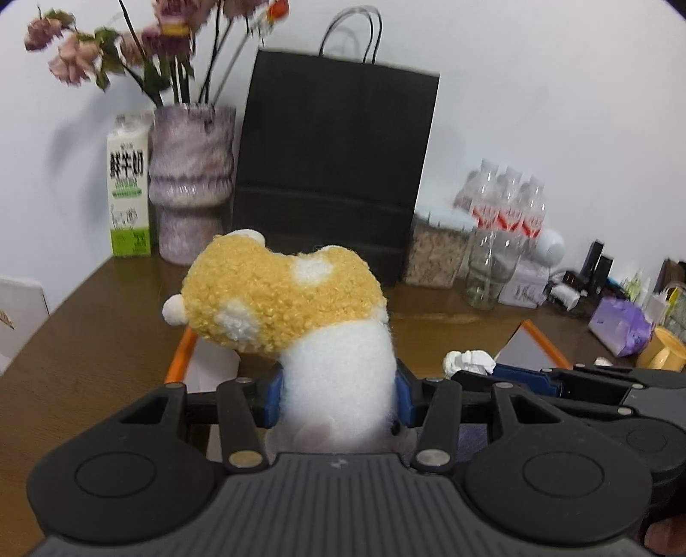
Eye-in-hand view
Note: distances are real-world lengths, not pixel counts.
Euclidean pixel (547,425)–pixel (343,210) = 401 mm
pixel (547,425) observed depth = 63 mm
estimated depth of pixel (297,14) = 376 mm
